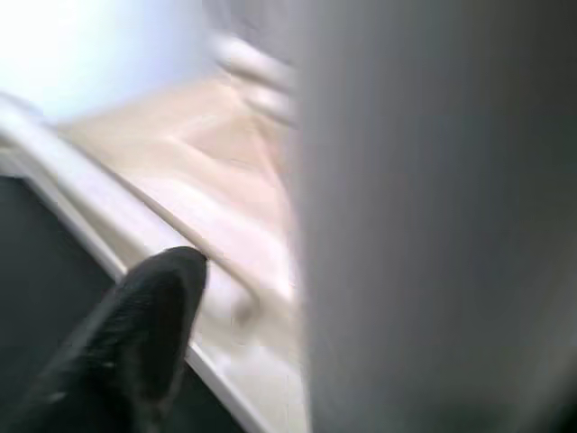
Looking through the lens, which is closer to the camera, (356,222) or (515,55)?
(515,55)

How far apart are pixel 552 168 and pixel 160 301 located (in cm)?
7.1

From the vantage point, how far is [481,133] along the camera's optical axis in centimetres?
5.4

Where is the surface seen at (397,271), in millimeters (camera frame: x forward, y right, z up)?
(64, 19, -10)

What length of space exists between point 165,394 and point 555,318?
66 mm

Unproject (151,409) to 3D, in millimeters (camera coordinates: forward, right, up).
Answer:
(65, -25, -35)

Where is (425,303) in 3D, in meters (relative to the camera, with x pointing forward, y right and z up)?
(0.060, 0.023, -0.015)

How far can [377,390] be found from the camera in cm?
6.9

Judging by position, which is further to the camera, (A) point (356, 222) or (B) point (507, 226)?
(A) point (356, 222)

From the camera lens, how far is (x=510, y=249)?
52 mm

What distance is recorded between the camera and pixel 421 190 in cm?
6.0

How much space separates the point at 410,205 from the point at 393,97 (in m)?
0.050

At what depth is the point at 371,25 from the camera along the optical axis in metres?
0.076

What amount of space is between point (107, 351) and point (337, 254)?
0.154 feet

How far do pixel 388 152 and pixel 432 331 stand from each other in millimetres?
56

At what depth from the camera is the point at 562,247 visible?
0.050 m

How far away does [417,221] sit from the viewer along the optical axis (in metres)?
0.061

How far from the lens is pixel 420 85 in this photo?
0.094 metres

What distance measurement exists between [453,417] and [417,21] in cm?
6.8

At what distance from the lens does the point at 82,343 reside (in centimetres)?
6.0
